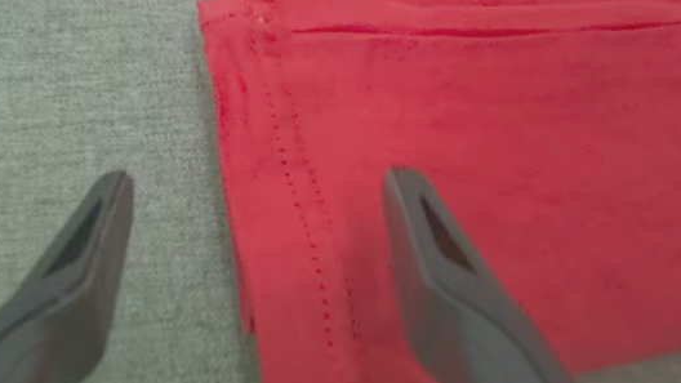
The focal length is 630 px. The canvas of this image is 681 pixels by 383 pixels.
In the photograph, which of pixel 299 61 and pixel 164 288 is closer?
pixel 164 288

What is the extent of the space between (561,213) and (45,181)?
110 mm

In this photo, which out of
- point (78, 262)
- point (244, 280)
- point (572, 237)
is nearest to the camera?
point (78, 262)

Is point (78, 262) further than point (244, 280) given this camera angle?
No

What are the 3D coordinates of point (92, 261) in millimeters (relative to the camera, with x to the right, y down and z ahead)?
(-35, 10, 84)

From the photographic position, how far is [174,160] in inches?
5.17

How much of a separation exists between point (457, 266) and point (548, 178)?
0.067m

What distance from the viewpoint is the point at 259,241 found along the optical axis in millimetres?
121

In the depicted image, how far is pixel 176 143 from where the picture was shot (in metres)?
0.133

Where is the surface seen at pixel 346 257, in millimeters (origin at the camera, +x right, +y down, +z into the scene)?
(1, 13, 125)

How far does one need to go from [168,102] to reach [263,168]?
0.028 meters

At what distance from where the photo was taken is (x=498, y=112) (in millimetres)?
153

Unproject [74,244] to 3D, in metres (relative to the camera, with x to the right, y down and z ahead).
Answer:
(-0.038, 0.008, 0.086)

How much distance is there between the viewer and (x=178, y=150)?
13.2 cm

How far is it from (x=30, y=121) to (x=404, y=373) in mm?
92

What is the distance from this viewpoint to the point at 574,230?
5.63 inches

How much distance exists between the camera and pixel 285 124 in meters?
0.137

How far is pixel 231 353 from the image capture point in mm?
117

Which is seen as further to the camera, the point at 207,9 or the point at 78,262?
the point at 207,9

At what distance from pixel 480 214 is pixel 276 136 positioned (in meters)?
0.046

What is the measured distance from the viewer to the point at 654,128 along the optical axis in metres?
0.160

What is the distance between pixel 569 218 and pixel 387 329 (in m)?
0.050

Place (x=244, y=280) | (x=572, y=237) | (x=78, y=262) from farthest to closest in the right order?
(x=572, y=237), (x=244, y=280), (x=78, y=262)
